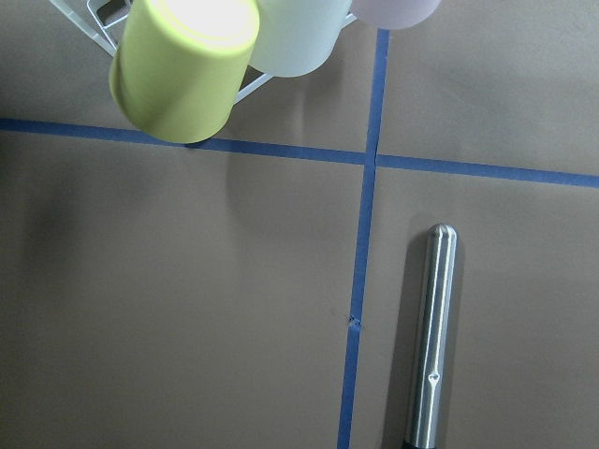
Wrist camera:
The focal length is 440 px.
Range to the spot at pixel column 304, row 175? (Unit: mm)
354 mm.
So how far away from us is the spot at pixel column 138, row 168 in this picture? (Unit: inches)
13.9 in.
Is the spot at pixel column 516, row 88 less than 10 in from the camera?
Nope.
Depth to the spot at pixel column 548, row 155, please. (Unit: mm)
355 mm.
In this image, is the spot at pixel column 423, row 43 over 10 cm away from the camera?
Yep.
